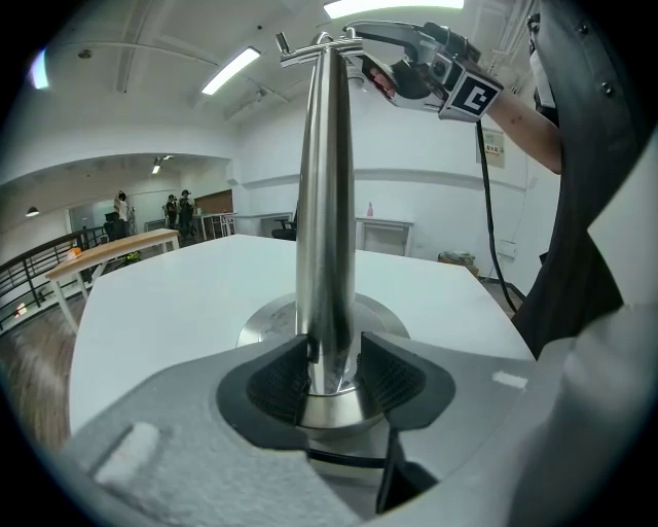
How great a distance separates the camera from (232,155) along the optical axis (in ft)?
9.86

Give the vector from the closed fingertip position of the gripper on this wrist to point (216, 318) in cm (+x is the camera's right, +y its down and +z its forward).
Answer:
(-16.5, 2.9, 6.7)

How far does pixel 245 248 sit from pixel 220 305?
306 millimetres

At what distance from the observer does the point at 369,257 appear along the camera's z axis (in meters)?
0.41

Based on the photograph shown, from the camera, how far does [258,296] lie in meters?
0.23

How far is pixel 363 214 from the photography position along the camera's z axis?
251.8 centimetres

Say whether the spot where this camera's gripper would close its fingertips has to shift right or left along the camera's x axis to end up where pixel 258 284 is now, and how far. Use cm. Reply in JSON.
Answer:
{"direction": "left", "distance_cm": 14.2}

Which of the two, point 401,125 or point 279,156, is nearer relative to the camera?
point 401,125

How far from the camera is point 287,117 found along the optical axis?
91.94 inches

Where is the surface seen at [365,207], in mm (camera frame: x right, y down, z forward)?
(569, -842, 2464)

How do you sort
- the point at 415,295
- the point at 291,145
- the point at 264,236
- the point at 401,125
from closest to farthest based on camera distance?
the point at 415,295
the point at 401,125
the point at 291,145
the point at 264,236

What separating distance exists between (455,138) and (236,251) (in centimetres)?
286.8

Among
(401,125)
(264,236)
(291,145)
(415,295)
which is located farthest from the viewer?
(264,236)

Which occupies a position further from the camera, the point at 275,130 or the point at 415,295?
the point at 275,130

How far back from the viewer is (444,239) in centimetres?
209.6

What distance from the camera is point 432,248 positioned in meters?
2.22

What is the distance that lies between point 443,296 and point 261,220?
3.85 m

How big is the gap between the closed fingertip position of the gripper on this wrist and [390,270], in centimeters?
26.2

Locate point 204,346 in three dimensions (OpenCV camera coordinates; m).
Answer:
(-0.142, 0.099, 0.131)

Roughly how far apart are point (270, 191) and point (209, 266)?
10.858ft

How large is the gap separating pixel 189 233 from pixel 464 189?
19.674ft

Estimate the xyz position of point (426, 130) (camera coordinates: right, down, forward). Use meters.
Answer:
(1.366, -1.843, 1.640)

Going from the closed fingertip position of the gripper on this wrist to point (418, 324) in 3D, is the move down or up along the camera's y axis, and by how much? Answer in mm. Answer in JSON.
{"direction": "down", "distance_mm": 32}

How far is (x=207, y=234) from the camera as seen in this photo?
4017 mm

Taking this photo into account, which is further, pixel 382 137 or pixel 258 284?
pixel 382 137

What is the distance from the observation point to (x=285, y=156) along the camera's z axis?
2646mm

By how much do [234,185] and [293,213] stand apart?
6.495 ft
